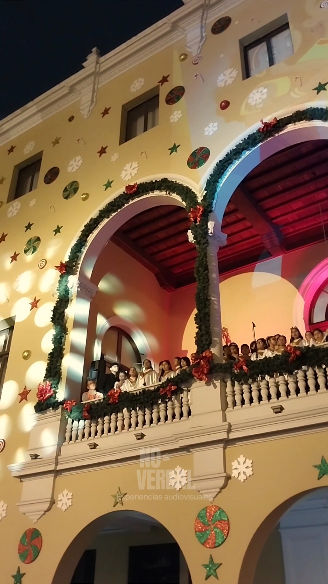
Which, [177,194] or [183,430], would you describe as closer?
[183,430]

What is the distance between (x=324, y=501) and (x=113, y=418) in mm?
3411

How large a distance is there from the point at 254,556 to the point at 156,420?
2.02 m

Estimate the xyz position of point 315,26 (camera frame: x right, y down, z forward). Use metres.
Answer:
(2.37, -4.16, 8.07)

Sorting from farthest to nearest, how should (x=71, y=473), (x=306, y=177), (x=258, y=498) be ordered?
(x=306, y=177), (x=71, y=473), (x=258, y=498)

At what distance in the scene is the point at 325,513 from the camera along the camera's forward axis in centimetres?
795

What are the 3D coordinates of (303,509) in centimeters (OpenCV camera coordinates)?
(215, 335, 794)

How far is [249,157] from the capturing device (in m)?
7.77

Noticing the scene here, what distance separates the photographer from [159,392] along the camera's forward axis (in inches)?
275

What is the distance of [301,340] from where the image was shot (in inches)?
266

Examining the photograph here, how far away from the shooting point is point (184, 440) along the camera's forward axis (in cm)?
639

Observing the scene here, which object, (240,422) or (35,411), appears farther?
(35,411)

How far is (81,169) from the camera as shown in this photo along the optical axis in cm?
1010

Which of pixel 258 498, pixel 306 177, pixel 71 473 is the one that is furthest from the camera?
pixel 306 177

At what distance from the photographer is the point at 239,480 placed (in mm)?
5984

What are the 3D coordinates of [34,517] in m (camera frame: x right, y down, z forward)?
(-1.85, 3.21, 7.34)

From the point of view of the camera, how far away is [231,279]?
11812 millimetres

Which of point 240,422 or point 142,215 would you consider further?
point 142,215

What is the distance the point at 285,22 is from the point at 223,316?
19.1 ft

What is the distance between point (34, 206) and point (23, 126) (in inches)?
106

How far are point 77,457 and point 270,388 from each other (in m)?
2.99

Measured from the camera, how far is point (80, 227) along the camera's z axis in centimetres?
937

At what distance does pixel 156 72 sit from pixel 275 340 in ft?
19.4
